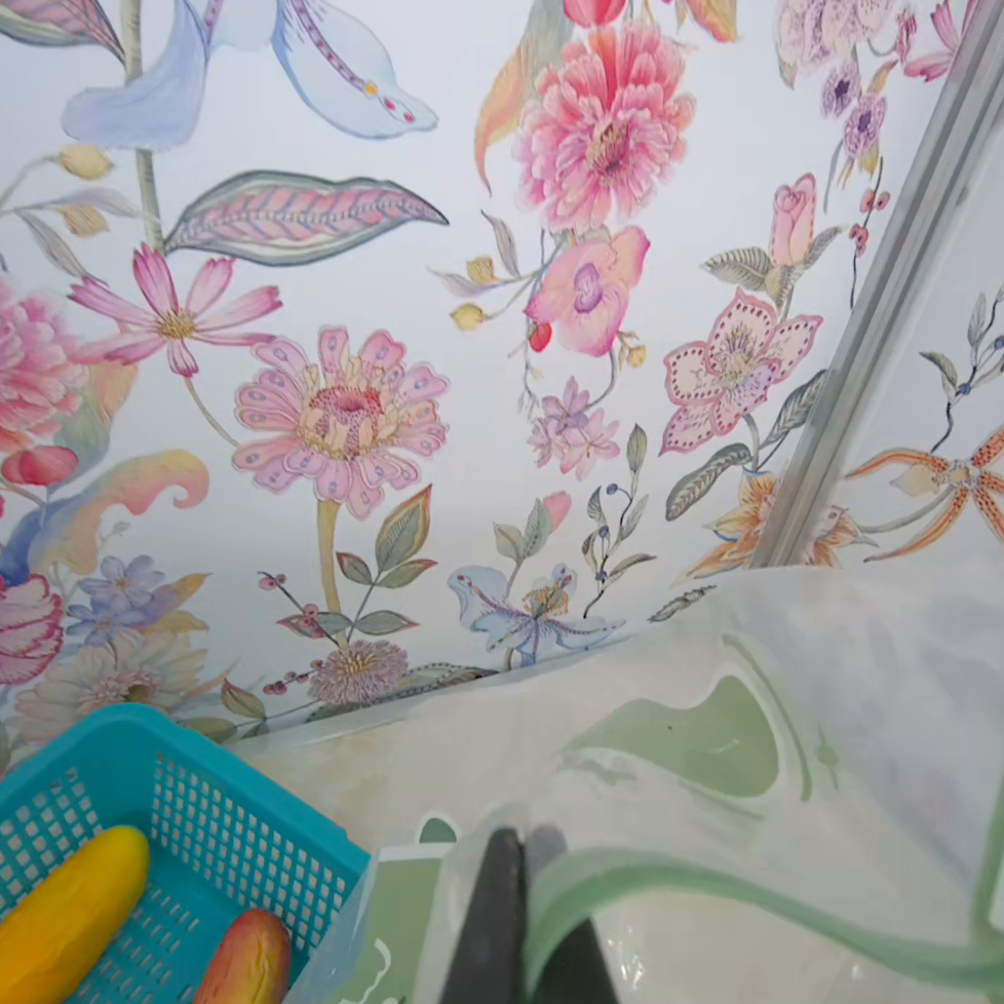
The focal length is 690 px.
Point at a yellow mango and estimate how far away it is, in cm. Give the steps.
Pixel: (42, 948)
Opposite edges: (21, 902), (90, 968)
Size in the image = √((90 − 21)² + (968 − 902)²) = 95 px
Actual size ≈ 5.7 cm
Depth = focal length × actual size ÷ size in the image = 690 × 5.7 ÷ 95 = 41.4 cm
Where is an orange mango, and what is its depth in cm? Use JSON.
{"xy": [241, 995], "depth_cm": 40.8}
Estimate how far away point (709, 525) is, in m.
0.742
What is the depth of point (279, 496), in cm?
50.2
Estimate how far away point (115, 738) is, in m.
0.480
